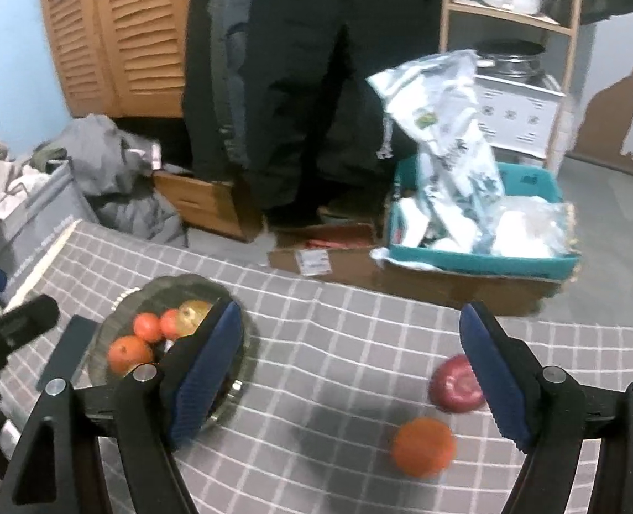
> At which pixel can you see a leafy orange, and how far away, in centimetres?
No leafy orange in view, so I can't say.
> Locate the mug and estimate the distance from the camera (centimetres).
No mug in view, so I can't say.
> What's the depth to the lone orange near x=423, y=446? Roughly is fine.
28 centimetres
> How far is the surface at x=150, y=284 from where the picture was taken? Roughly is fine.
46 centimetres
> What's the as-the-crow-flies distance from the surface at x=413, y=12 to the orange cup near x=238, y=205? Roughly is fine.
This image doesn't seem to have an orange cup in it.
